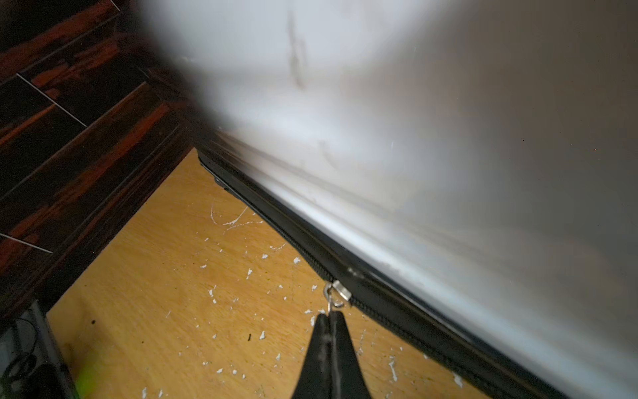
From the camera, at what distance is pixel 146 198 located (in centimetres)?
53.4

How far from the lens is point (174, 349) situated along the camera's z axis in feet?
0.876

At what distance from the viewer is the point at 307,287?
0.243 metres

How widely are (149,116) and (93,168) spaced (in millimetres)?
166

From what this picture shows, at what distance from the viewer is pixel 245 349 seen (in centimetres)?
23.3

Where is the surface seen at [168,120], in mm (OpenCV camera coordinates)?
(-403, -194, 598)

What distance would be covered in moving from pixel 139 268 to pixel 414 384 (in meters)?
0.437

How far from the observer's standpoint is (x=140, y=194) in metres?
0.563

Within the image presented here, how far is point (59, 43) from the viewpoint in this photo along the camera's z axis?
1.423 feet

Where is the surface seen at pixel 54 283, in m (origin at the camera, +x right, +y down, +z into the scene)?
(-0.550, 0.166, 0.463)

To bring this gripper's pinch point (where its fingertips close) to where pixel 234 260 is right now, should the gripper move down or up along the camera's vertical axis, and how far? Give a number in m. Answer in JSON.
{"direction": "down", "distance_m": 0.029}

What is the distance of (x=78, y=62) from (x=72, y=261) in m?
0.391

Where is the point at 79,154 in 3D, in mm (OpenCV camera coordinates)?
(-510, -86, 474)

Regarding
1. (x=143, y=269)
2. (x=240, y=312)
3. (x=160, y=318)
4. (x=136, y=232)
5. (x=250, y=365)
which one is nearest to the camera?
(x=250, y=365)

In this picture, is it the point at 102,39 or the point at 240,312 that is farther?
the point at 102,39

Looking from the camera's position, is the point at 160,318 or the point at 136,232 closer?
the point at 160,318

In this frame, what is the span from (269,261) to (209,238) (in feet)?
0.432

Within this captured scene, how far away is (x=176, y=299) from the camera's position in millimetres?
309

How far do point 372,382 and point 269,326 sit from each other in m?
0.113

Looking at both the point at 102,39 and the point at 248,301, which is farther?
the point at 102,39

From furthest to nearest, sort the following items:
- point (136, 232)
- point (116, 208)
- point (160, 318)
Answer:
point (116, 208) > point (136, 232) > point (160, 318)

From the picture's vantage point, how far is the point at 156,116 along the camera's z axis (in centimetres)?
57.6

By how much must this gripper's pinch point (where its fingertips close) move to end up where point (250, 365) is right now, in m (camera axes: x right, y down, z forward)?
(-0.068, 0.104, 0.126)

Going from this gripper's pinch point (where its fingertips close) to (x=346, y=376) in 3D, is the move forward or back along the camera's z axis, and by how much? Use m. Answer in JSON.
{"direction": "back", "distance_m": 0.039}

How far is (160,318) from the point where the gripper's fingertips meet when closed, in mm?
316

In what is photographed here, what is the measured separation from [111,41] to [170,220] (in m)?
0.409

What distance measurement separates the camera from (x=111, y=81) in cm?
50.1
